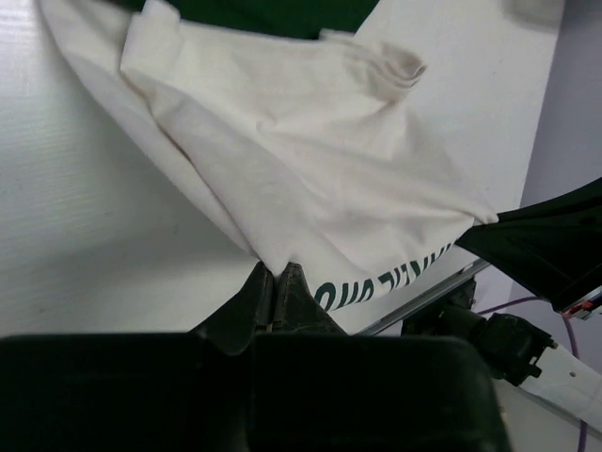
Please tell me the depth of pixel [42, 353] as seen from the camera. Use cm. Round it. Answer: 3 centimetres.
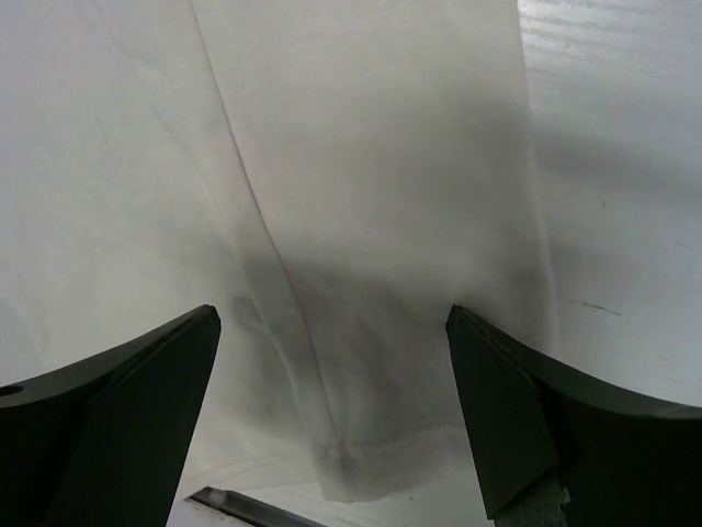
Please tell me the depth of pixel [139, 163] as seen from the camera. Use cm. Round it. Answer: 15 centimetres.
